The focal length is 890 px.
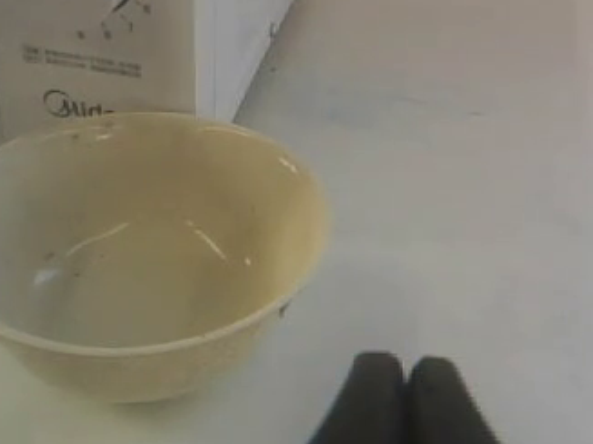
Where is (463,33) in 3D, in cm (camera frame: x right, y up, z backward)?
(10.6, 12.1, -56.1)

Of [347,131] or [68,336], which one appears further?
[347,131]

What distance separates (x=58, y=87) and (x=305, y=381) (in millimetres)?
152

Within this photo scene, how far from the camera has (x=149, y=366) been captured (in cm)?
26.5

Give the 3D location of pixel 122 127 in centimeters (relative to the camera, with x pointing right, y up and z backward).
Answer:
(-6.7, 3.7, -35.7)

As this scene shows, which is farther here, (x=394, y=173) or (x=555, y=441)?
(x=394, y=173)

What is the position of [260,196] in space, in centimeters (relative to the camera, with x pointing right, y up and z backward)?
(-1.4, 1.0, -34.9)

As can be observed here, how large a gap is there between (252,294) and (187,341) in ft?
0.30

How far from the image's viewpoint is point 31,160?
0.34m

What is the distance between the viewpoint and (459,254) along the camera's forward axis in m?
0.38

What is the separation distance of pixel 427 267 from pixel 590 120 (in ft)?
0.54

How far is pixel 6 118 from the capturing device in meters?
0.38

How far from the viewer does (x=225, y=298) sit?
35.0 cm

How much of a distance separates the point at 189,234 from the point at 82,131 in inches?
2.29

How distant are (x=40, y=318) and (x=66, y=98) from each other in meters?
0.09

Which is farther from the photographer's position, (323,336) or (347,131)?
(347,131)

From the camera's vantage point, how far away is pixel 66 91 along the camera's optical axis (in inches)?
14.39

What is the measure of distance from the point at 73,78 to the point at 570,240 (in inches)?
8.69

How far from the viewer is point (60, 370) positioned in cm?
27.1

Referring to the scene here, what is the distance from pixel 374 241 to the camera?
0.39 meters

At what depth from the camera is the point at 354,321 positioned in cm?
34.8
